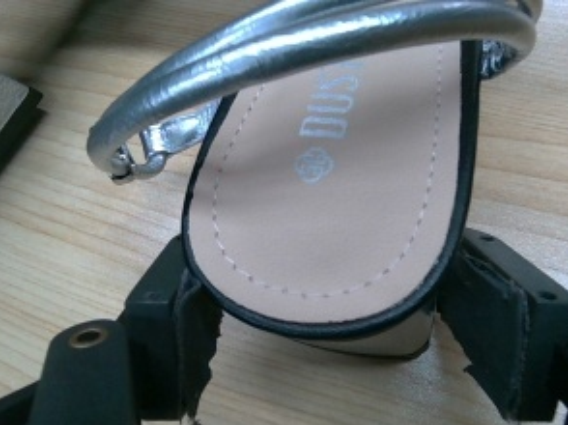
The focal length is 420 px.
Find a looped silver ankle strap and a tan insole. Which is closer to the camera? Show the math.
Looped silver ankle strap: pixel (300, 33), depth ≈ 5.2 cm
Tan insole: pixel (321, 203), depth ≈ 7.4 cm
Comparison: 5.2 < 7.4
Answer: looped silver ankle strap
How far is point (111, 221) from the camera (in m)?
0.150
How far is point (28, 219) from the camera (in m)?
0.159
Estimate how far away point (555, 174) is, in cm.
12.2
